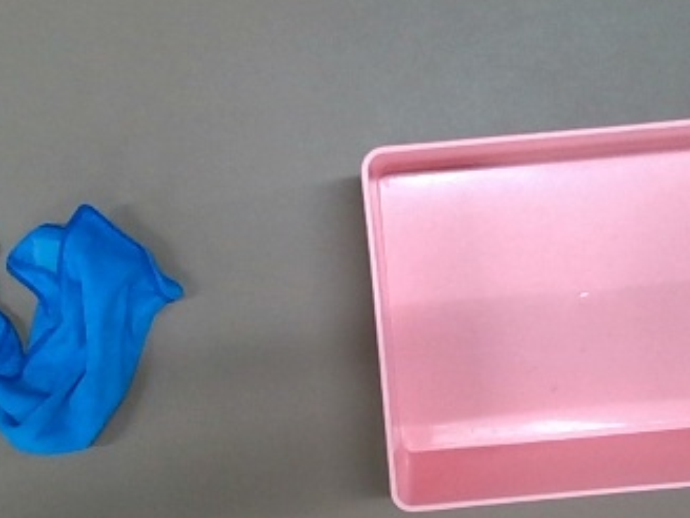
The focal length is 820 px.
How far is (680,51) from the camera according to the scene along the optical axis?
60.1 centimetres

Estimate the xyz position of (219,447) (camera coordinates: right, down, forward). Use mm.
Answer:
(-100, 150, 639)

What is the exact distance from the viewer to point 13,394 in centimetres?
62.5

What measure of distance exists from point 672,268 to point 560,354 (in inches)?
4.15

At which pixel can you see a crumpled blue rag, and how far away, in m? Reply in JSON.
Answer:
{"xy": [66, 331], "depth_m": 0.624}

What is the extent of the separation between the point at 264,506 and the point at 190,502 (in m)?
0.060

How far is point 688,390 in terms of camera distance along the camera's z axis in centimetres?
62.1

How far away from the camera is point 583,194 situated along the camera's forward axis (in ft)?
2.012

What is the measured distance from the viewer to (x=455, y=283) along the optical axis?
0.622 m

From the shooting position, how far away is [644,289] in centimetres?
61.6

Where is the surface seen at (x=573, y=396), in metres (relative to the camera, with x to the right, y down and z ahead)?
(0.179, 0.108, 0.625)

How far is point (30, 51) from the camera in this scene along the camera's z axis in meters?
0.621

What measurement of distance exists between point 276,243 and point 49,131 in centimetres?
18.8

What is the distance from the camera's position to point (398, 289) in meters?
0.626

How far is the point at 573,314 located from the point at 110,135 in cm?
37.4

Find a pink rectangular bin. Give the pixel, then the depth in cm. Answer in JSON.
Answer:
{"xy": [409, 335], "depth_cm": 62.8}
